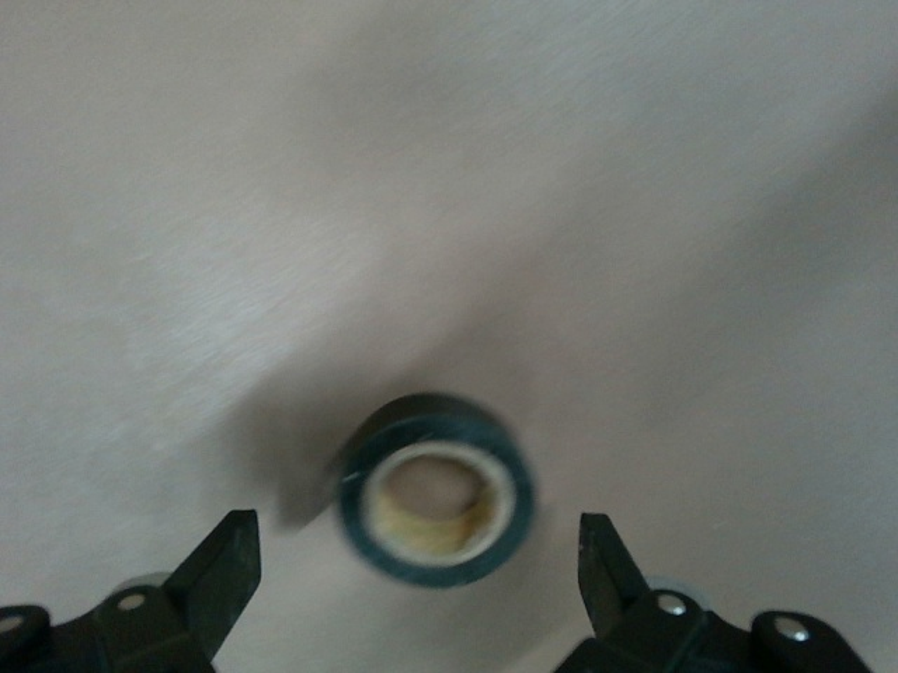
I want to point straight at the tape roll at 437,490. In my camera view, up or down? up
